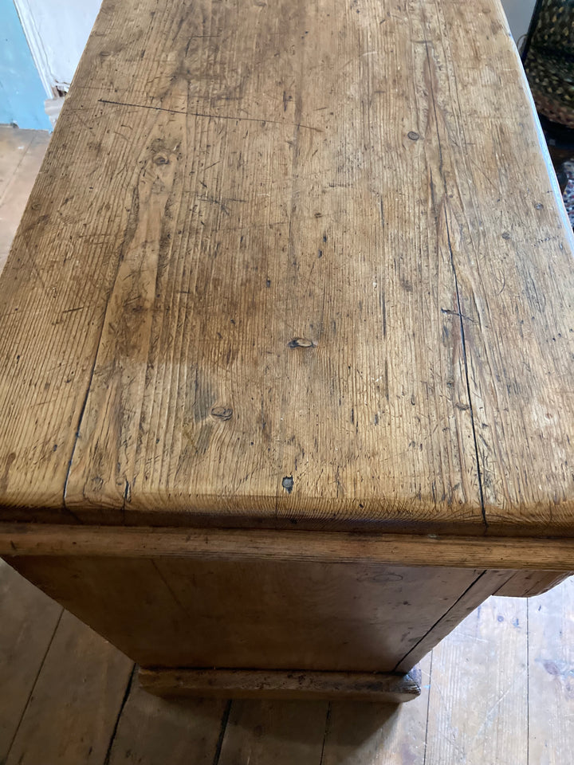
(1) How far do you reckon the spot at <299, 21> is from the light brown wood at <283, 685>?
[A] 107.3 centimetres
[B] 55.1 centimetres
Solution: A
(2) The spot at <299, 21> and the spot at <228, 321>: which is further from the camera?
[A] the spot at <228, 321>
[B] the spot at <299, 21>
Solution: B
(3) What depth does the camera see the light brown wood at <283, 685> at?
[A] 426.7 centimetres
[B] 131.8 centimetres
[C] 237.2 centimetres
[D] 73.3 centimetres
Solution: B
